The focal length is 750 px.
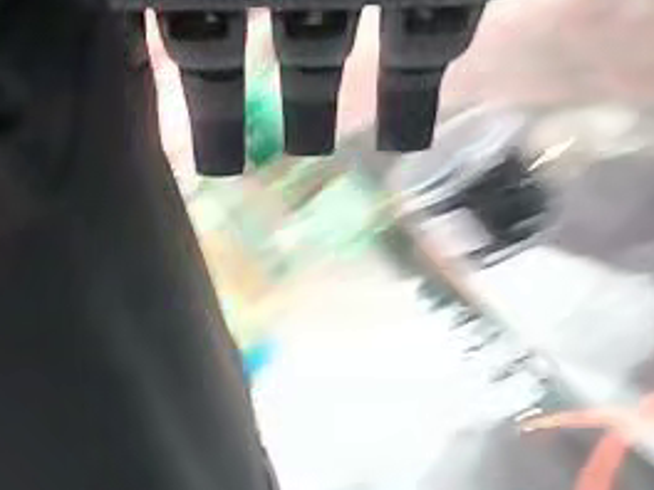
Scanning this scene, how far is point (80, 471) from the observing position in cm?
7.3

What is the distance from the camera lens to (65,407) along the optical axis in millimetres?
68

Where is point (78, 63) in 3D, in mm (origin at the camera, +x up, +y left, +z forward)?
(14, 19, 55)

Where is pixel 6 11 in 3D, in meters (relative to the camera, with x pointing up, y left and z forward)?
(0.017, 0.023, 0.050)

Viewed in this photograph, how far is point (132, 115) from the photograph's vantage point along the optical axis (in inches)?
2.44

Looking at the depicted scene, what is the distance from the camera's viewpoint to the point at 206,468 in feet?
0.271

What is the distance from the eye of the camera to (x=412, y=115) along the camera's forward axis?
6.14 inches

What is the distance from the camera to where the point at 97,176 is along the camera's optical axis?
6.0 cm

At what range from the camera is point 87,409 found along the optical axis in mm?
70

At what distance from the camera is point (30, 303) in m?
0.060

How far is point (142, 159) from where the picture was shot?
64mm

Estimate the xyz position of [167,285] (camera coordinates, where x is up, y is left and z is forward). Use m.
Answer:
(-0.004, 0.016, 0.071)
